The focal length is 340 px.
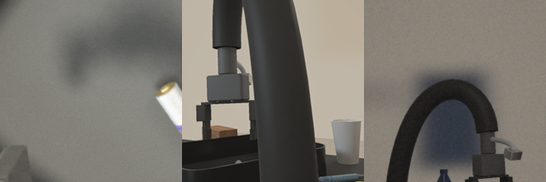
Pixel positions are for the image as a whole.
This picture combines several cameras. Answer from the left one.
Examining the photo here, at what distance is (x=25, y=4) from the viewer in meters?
0.195

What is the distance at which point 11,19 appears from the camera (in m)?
0.200

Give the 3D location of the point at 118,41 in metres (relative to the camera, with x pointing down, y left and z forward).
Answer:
(-0.028, -0.015, 0.195)

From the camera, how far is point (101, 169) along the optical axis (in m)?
0.231

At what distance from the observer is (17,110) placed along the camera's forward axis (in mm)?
222

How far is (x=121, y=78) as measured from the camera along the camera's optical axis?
0.204 meters

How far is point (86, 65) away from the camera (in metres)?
0.204

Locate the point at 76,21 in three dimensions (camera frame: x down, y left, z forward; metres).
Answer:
(-0.039, 0.008, 0.195)

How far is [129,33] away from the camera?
193 millimetres

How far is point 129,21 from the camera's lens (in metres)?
0.190
